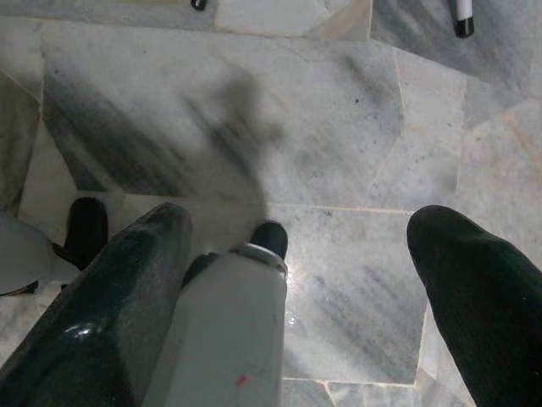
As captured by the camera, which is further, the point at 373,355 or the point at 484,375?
the point at 373,355

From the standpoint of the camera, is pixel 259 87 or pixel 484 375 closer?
pixel 484 375

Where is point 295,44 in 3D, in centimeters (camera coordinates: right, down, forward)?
(4.6, -28.3, 63.3)

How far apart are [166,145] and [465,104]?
0.561 m

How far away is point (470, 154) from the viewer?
0.640m

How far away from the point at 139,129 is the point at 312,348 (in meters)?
0.512

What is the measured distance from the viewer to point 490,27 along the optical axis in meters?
0.646

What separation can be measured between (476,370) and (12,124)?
78.5 centimetres

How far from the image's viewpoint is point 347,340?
0.626 m

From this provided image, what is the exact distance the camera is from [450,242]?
80 millimetres

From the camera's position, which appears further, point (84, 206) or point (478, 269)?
point (84, 206)

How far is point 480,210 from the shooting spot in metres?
0.639

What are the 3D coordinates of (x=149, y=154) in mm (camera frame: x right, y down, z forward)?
(-223, -81, 636)

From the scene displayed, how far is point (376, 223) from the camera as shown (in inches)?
24.88

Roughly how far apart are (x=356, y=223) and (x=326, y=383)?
0.973 feet

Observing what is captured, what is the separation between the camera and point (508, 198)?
642 millimetres

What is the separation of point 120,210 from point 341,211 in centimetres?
40.6

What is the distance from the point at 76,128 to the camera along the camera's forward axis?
0.636 meters

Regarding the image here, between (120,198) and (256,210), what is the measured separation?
9.87 inches

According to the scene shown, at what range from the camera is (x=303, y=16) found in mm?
634

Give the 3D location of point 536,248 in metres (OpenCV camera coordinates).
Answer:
(0.499, 0.093, 0.643)
